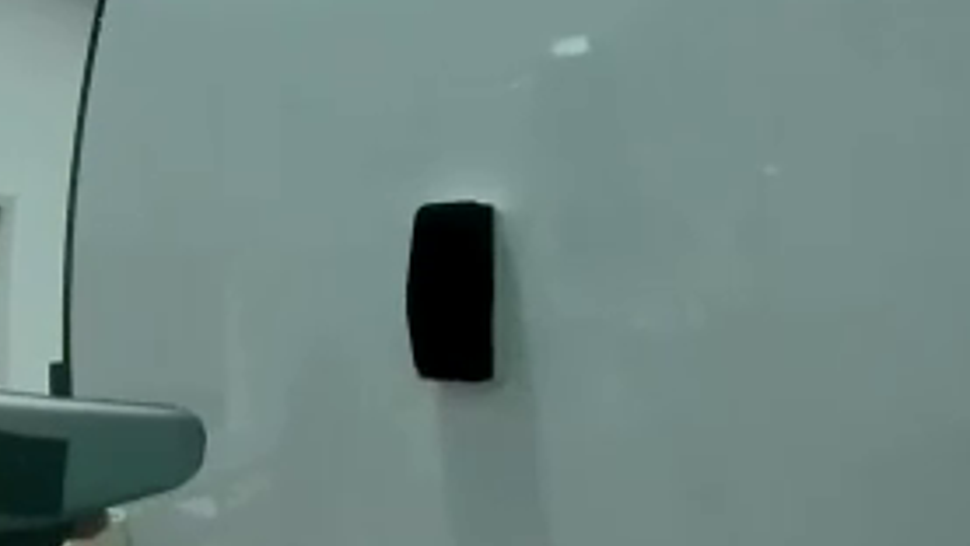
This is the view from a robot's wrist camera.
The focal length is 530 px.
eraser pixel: 449,288
